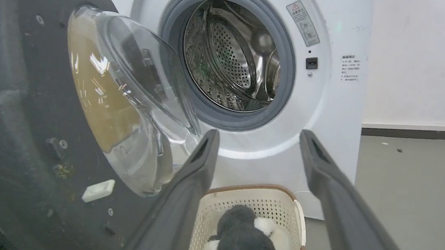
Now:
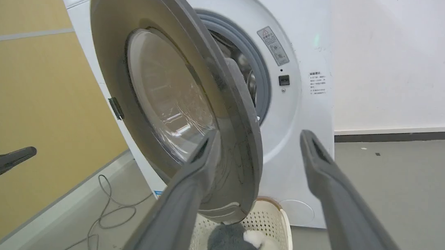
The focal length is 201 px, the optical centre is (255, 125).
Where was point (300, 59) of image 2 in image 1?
[333, 39]
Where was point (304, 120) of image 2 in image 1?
[330, 109]
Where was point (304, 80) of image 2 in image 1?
[335, 64]
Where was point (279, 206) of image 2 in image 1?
[293, 197]
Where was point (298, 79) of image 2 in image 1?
[328, 63]
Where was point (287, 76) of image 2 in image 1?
[315, 59]
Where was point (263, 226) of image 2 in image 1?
[274, 215]
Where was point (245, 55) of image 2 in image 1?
[270, 33]
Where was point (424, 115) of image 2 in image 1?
out of view
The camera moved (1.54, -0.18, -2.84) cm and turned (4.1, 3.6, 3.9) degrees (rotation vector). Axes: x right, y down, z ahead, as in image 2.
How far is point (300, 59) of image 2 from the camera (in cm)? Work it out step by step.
In image 1: (333, 39)
Lens distortion: small
Without the rotation = (333, 39) rotated by (-4.1, -3.6, -3.9) degrees = (312, 53)
Parallax in x = 312 - 300 = 12 px
Pixels from centre = 312 - 255 = 57 px
Depth = (focal length * move right - pixels from centre * move ahead) / parallax = (201 * 1.54 - 57 * (-2.84)) / 12 = (309.54 - (-161.88)) / 12 = 471.42 / 12 = 39.3 cm
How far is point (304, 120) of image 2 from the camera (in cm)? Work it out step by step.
In image 1: (330, 109)
Lens distortion: small
Without the rotation = (330, 109) rotated by (-4.1, -3.6, -3.9) degrees = (315, 119)
Parallax in x = 315 - 304 = 11 px
Pixels from centre = 315 - 255 = 60 px
Depth = (focal length * move right - pixels from centre * move ahead) / parallax = (201 * 1.54 - 60 * (-2.84)) / 11 = (309.54 - (-170.4)) / 11 = 479.94 / 11 = 43.6 cm
